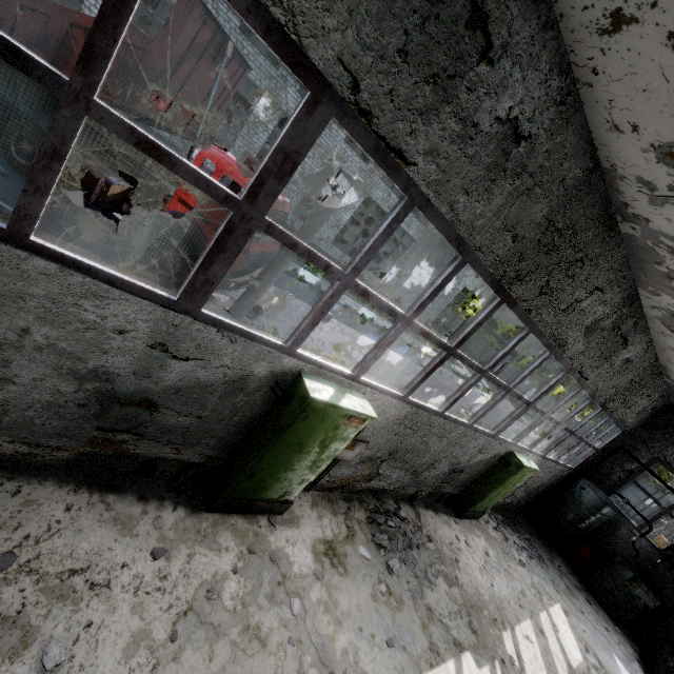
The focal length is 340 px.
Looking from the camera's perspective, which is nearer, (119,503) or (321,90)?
(321,90)

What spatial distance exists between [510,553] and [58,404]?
39.8 feet

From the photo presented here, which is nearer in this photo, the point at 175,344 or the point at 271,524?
the point at 175,344

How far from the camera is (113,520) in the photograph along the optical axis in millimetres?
4027

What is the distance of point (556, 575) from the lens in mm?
11289

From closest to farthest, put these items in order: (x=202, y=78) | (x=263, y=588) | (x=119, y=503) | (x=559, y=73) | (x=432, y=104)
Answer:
1. (x=432, y=104)
2. (x=559, y=73)
3. (x=119, y=503)
4. (x=263, y=588)
5. (x=202, y=78)

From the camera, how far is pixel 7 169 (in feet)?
27.7

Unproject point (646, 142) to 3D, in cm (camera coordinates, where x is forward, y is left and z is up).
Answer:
(352, -323, 203)

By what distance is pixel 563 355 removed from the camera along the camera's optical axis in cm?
715

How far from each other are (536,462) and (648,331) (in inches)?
209

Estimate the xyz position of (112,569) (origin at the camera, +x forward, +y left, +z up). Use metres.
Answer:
(3.67, 2.45, -2.53)

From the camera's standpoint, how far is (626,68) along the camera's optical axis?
3.00 m

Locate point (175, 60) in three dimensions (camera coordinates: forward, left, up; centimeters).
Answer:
(768, 368, 630)

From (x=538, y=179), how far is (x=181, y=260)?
316 inches

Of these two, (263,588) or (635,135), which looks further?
(263,588)

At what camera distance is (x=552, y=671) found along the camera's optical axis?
728 cm

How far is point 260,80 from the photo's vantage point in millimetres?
21406

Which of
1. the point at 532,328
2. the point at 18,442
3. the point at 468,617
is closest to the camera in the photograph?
the point at 18,442

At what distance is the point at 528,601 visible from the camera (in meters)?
8.81

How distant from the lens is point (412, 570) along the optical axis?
6.80 metres

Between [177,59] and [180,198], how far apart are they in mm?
3003

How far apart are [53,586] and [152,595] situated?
3.12 ft

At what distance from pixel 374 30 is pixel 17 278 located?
3477 millimetres
